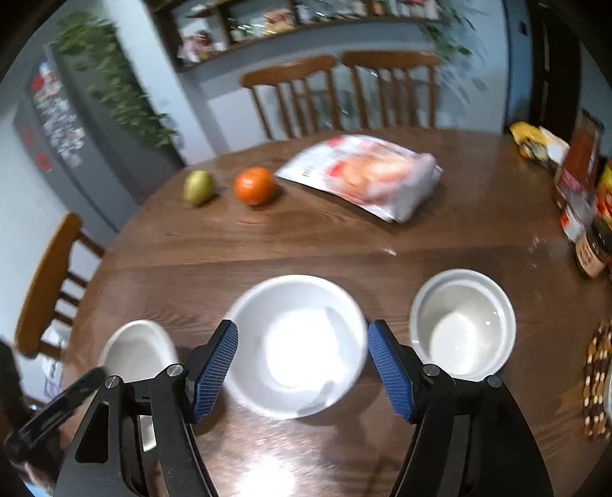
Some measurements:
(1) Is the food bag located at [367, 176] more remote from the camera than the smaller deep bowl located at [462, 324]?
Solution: yes
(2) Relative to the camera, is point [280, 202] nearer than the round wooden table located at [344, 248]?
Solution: no
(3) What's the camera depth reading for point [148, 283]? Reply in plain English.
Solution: About 314 mm.
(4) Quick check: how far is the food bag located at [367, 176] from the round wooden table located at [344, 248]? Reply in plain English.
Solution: Estimated: 87 mm.
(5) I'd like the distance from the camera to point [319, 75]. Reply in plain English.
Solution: Maybe 887 mm.
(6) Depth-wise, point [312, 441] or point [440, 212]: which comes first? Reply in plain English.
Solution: The closer one is point [312, 441].
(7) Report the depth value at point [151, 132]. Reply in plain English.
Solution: Maybe 925 mm.
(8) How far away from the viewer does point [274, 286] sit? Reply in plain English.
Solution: Estimated at 197 mm.
